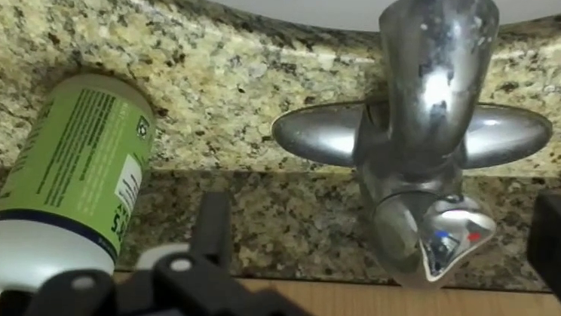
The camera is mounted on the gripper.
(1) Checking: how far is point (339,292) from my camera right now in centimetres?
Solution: roughly 33 centimeters
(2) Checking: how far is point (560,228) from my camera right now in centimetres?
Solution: roughly 14 centimeters
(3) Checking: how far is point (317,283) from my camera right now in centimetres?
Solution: roughly 33 centimeters
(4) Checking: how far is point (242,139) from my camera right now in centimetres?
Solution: roughly 36 centimeters
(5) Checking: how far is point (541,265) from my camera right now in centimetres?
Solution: roughly 15 centimeters
